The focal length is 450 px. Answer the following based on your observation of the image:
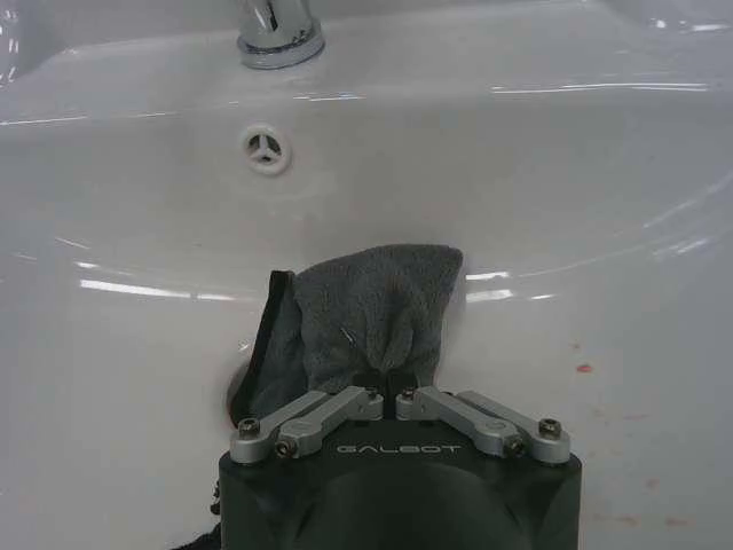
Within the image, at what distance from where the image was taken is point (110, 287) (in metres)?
0.310

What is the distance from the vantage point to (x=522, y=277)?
0.262 meters

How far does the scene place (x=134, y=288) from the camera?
0.309 metres

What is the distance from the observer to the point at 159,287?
307 millimetres

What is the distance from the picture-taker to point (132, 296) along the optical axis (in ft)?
1.011

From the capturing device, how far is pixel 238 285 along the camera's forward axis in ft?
0.977

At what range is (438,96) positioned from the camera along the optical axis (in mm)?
225

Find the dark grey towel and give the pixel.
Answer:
(372,315)

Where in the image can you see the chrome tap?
[276, 29]
